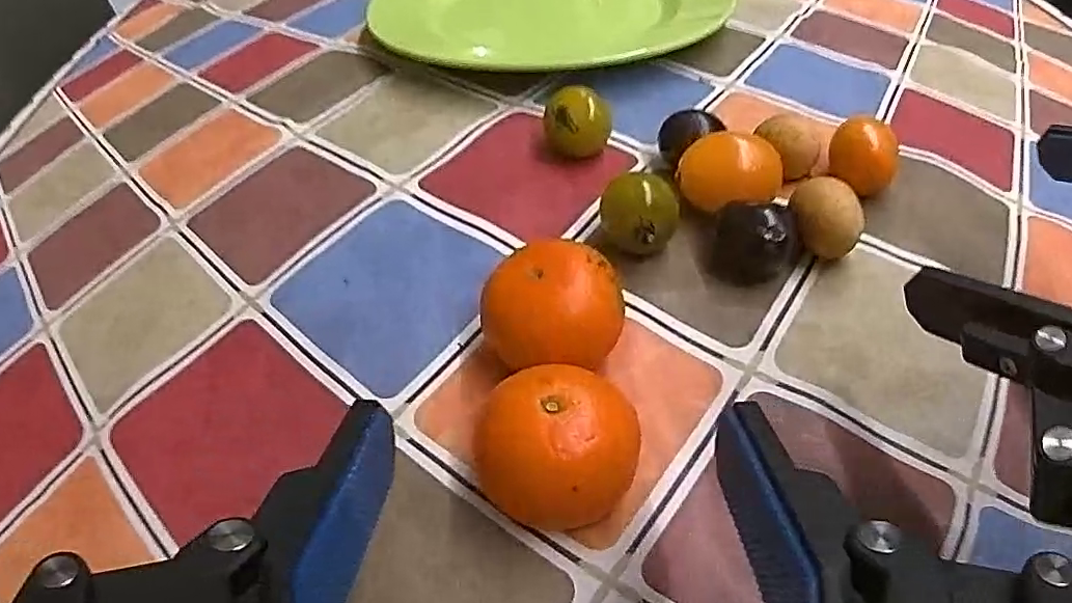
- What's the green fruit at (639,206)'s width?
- 2.7 centimetres
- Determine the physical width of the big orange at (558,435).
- 3.7 centimetres
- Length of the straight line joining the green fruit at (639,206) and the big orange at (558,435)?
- 9.4 centimetres
